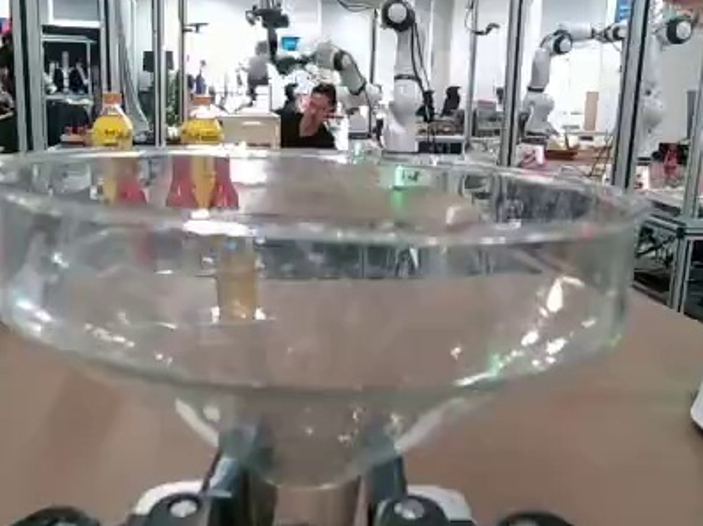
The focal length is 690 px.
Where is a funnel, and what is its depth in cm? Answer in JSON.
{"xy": [325, 308], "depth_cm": 9.7}
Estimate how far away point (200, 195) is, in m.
0.20
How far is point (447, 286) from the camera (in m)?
0.10
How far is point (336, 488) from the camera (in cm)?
12.9
